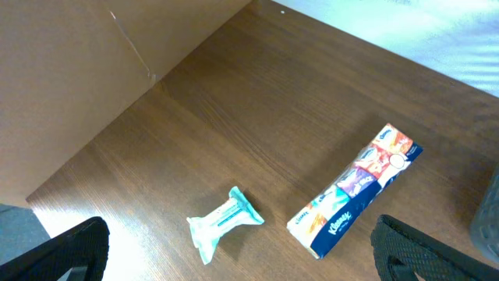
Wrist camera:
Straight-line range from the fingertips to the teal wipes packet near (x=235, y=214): 355 mm.
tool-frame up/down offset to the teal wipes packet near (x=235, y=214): Down: 233 mm.
